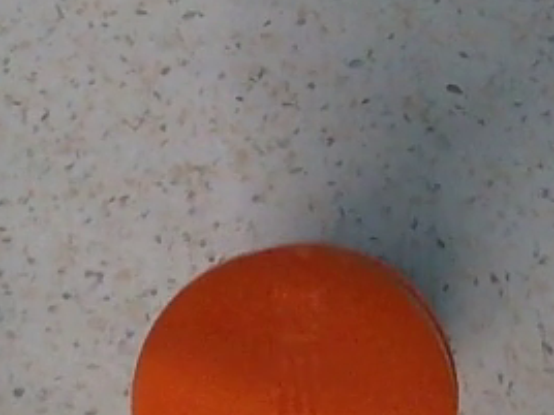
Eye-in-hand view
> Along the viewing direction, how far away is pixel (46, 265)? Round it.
25 cm
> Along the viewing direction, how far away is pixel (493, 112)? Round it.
23 cm
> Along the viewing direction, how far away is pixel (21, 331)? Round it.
25 cm
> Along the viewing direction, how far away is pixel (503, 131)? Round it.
23 cm
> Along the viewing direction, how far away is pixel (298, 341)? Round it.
12 cm
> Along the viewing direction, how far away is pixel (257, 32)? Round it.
24 cm
